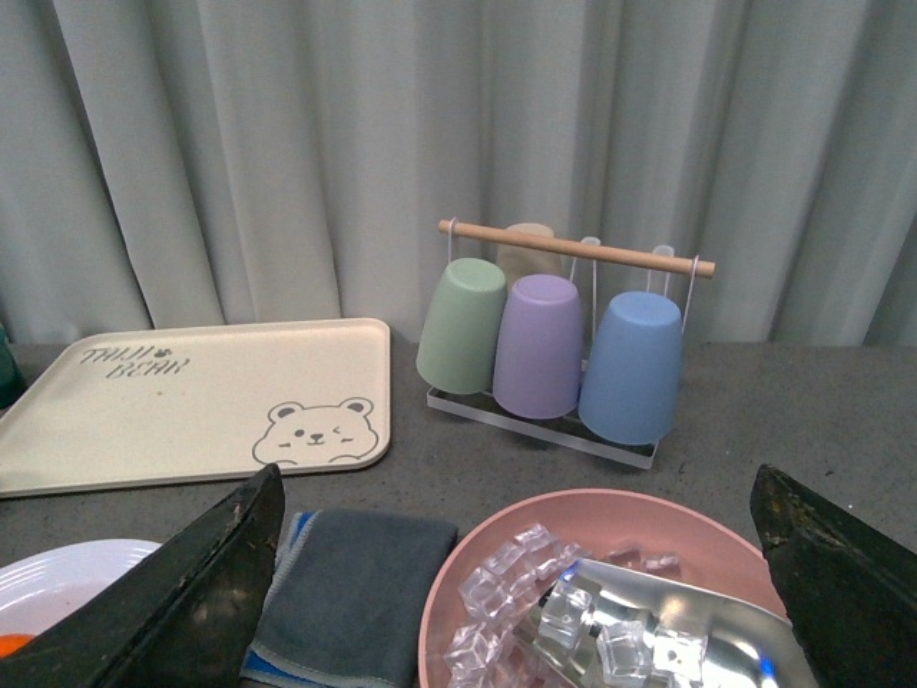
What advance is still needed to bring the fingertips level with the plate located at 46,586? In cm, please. approximately 17.9 cm
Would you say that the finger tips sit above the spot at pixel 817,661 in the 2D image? yes
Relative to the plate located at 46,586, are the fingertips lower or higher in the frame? higher
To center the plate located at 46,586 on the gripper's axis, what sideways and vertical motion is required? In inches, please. left by 11.6 in, then down by 10.5 in
